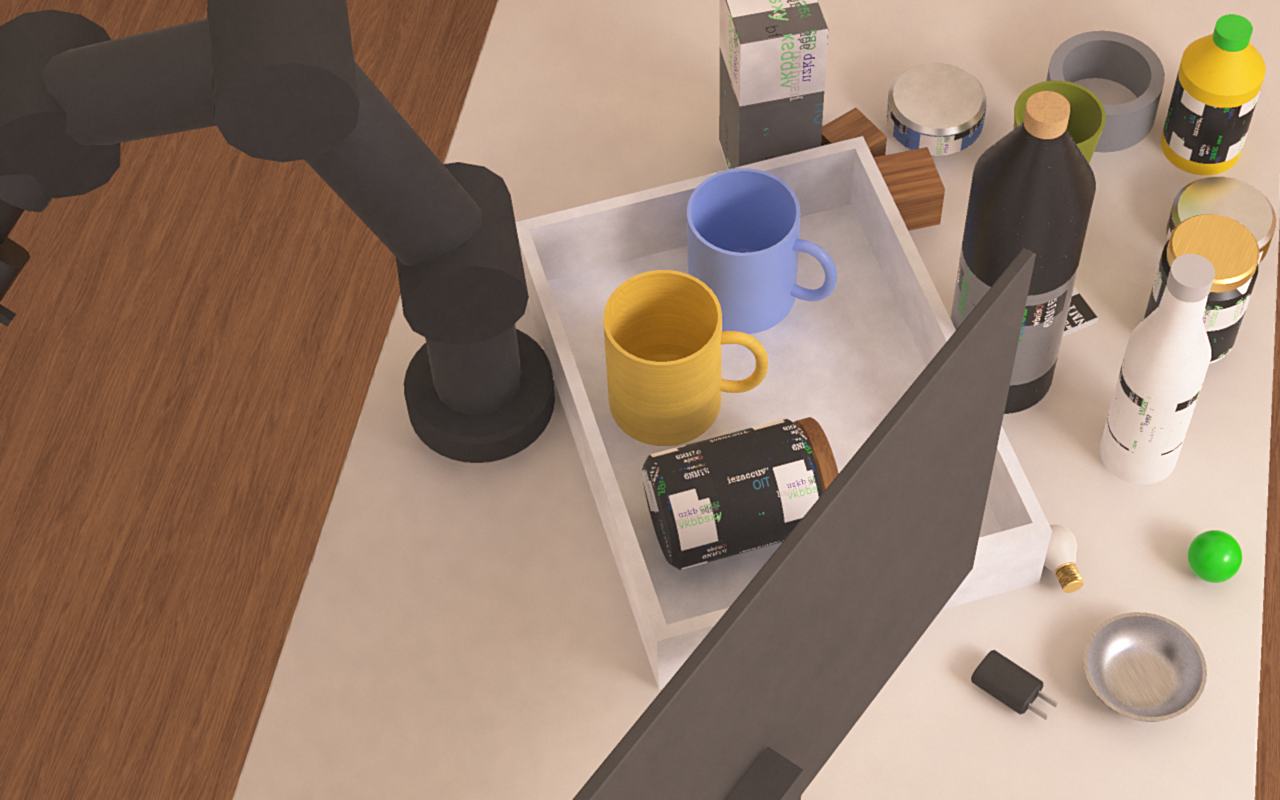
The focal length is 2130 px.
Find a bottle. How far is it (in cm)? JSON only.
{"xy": [1160, 379], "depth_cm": 154.5}
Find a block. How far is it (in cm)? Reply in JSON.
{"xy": [914, 186], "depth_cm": 177.2}
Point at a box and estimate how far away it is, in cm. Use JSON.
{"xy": [770, 78], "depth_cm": 171.0}
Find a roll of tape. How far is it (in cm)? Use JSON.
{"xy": [1120, 68], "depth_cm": 188.1}
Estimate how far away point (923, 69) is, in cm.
186.4
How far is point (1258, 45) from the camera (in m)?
1.92
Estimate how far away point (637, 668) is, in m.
1.58
